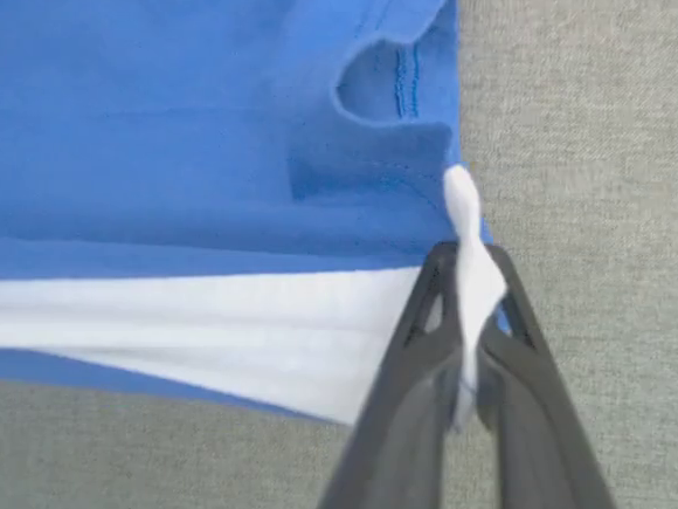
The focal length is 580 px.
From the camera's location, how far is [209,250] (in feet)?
0.565

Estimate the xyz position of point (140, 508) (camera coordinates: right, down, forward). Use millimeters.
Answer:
(-59, 77, 196)

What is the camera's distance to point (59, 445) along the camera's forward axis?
0.673 feet

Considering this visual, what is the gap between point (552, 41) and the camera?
0.161m

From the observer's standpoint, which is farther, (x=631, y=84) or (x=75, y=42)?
(x=75, y=42)

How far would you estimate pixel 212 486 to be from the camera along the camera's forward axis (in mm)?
189

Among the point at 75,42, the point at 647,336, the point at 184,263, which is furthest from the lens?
the point at 75,42

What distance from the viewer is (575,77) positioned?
0.519ft

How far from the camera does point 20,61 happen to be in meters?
0.197

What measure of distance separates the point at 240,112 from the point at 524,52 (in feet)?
0.284

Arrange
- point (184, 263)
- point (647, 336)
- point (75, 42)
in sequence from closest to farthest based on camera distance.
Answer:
1. point (647, 336)
2. point (184, 263)
3. point (75, 42)

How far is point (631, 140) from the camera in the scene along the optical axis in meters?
0.153

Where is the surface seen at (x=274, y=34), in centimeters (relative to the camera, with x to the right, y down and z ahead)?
(-1.8, -6.4, 16.9)

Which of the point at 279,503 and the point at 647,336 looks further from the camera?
the point at 279,503

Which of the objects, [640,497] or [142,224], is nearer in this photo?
[640,497]

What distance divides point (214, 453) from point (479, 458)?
0.081 metres

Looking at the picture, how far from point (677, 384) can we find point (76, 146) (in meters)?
0.188

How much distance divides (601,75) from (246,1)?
10.9 cm

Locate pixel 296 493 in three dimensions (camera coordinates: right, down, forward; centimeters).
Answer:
(-1.1, 7.0, 18.1)

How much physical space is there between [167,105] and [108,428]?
0.335ft

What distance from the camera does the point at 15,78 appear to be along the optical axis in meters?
0.197

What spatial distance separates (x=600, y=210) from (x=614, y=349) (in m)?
0.039

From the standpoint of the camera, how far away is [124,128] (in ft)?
0.608
